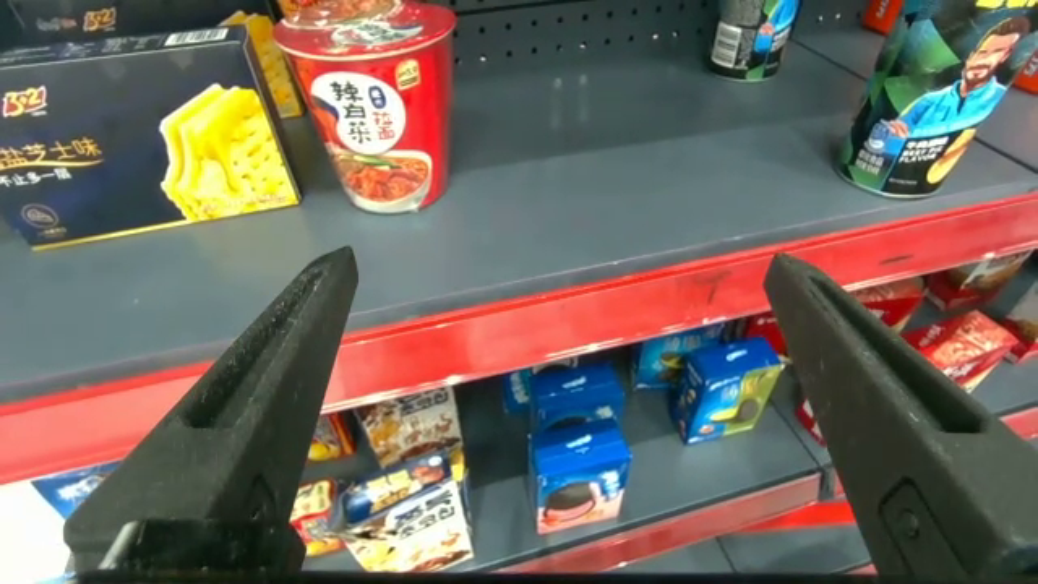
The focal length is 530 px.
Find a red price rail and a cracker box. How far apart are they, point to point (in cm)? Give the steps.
Red price rail: at (649, 300), depth ≈ 30.3 cm
Cracker box: at (138, 138), depth ≈ 29.7 cm
Difference in the image plane ≈ 30.1 cm
Depth difference = 30.3 - 29.7 = 0.6 cm
Distance = sqrt(difference in the image plane^2 + depth difference^2) = sqrt(30.1^2 + 0.6^2) = 30.1 cm
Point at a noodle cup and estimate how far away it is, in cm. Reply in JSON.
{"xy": [370, 98], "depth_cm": 28.1}
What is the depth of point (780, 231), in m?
0.314
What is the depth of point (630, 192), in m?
0.340
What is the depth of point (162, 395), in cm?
25.8
